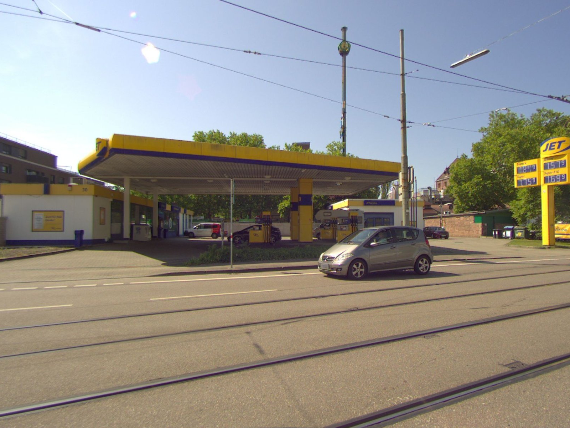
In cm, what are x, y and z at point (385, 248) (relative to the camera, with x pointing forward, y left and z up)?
(1092, -315, -104)

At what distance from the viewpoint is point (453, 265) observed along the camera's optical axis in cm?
1339

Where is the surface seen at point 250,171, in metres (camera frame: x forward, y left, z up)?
(23.40, 2.31, 2.74)

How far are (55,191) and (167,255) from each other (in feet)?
30.1

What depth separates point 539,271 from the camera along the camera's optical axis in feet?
37.3

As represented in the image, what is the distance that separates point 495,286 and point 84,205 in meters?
21.7

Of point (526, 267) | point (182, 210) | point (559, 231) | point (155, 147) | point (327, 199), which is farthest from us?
point (327, 199)

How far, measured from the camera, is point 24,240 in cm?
2112

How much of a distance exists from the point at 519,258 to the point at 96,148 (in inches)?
829

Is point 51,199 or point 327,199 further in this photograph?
point 327,199

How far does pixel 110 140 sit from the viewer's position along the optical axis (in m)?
16.5

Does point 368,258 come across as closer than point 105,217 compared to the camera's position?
Yes

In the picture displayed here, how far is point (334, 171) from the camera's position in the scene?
924 inches

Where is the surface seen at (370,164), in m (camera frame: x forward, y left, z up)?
(22.14, -5.44, 3.03)

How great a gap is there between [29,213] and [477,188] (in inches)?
1959

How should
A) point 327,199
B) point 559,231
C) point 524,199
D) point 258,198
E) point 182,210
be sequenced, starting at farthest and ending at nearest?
point 258,198, point 327,199, point 182,210, point 524,199, point 559,231

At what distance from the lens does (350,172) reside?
23.5m

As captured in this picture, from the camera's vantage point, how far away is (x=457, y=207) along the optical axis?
59.5m

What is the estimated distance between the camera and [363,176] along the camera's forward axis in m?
25.2

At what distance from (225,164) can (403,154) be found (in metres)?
10.1

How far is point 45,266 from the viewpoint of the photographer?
1366cm

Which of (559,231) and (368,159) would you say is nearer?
(368,159)

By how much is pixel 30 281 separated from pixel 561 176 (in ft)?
106
